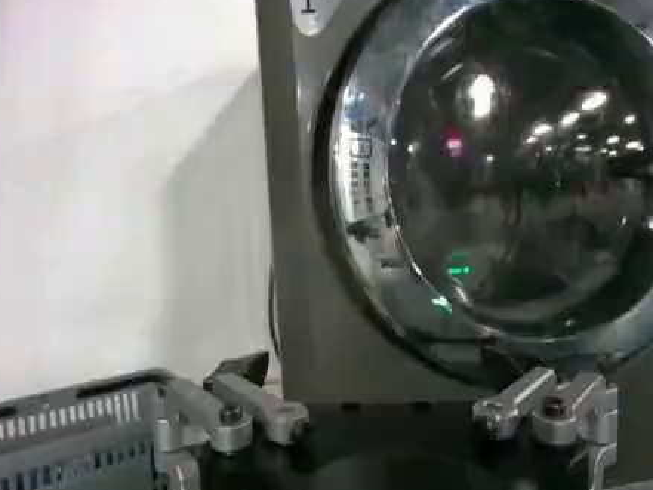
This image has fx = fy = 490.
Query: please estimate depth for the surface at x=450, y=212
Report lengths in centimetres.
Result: 64.5 centimetres.
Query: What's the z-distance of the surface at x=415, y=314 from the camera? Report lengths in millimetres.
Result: 580 millimetres.
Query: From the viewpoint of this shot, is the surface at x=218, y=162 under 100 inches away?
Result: Yes.
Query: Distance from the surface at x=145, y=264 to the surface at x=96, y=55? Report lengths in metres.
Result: 0.515 metres.
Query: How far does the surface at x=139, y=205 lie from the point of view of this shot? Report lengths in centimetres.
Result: 121.6 centimetres.
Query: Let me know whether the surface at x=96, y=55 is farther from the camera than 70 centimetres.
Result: Yes.
